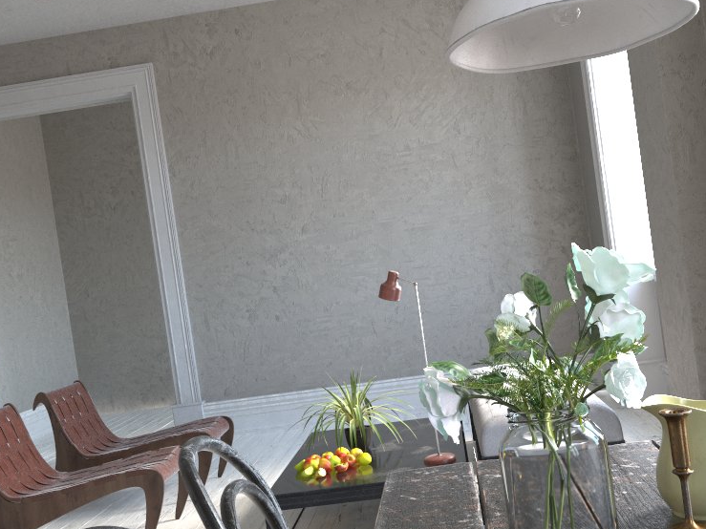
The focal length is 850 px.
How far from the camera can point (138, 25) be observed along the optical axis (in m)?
6.70

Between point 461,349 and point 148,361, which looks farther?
point 148,361

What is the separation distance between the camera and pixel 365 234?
653 cm

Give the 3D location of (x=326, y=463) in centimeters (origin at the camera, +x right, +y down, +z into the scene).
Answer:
(-12, 87, 366)

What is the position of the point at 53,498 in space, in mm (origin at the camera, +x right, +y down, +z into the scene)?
(-1387, 1089, 3935)

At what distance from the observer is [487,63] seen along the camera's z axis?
1.45 metres

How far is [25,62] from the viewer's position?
6.79 m

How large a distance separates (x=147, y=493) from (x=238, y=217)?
3.08 metres

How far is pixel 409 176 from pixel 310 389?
1.82 m

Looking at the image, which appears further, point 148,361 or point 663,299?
point 148,361

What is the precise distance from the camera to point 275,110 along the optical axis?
6.59 m

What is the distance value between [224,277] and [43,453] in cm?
223

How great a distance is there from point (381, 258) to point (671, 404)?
535cm

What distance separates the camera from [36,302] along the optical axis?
853 centimetres

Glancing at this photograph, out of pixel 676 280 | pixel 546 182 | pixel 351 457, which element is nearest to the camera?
pixel 676 280

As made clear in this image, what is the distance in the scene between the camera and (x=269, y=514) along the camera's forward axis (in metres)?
1.47

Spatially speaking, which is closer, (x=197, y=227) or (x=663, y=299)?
(x=663, y=299)

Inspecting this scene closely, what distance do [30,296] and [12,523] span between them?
4.82 m

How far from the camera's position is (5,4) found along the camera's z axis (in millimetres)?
5950

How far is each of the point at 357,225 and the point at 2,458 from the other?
10.6ft

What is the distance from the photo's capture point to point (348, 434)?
403 centimetres

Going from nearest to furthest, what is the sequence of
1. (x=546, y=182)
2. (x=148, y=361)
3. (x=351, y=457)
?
(x=351, y=457) < (x=546, y=182) < (x=148, y=361)

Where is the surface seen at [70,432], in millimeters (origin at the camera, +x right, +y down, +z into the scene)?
(-1617, 960, 4860)
